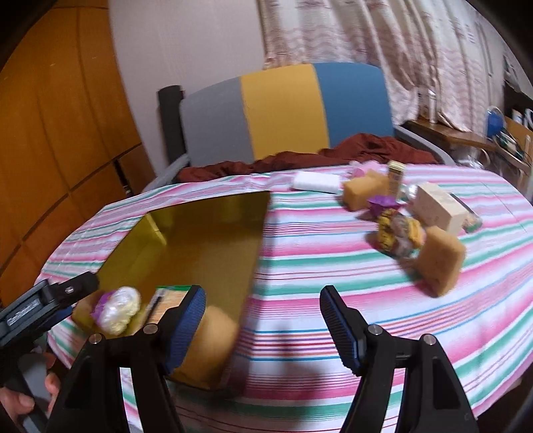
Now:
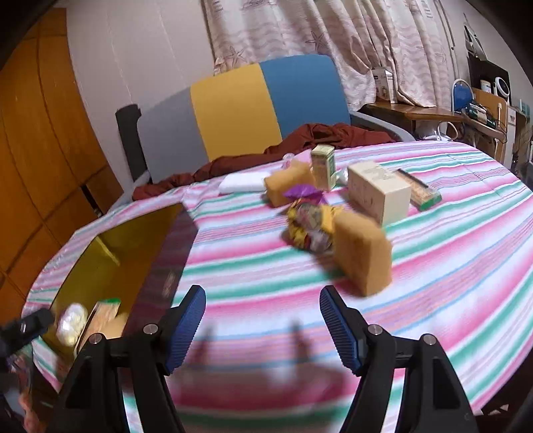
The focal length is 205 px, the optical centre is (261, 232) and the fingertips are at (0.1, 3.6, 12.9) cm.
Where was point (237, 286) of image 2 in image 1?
[333, 281]
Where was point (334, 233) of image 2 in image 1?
[420, 242]
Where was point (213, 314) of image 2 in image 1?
[309, 306]
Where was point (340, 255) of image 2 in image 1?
[423, 261]
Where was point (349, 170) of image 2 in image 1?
[419, 189]
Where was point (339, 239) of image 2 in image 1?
[427, 248]
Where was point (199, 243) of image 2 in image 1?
[283, 236]
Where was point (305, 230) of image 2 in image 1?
[394, 236]
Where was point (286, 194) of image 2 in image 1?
[371, 201]
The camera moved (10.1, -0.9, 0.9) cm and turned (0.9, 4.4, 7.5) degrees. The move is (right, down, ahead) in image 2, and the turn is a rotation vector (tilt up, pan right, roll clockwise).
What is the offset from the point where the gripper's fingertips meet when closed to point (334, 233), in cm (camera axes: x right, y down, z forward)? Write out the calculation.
In image 1: (420, 242)
Lens distortion: too large to triangulate
Depth by eye ~ 18.3 cm
Right of the camera ~ 6.8 cm
Down from the camera ~ 0.1 cm
Offset = (right, down, depth) - fingertips = (6.8, 0.1, 18.3) - (0.1, 3.6, 12.9) = (6.7, -3.5, 5.4) cm
Between the fingers? no
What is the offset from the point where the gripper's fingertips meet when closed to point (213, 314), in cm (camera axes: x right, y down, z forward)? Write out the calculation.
In image 1: (309, 306)
Lens distortion: too large to triangulate
Depth by eye ~ 19.7 cm
Right of the camera ~ -5.0 cm
Down from the camera ~ 8.5 cm
Offset = (right, down, depth) - fingertips = (-5.0, 8.5, 19.7) - (0.1, 3.6, 12.9) = (-5.1, 4.9, 6.8) cm
Between the fingers? no
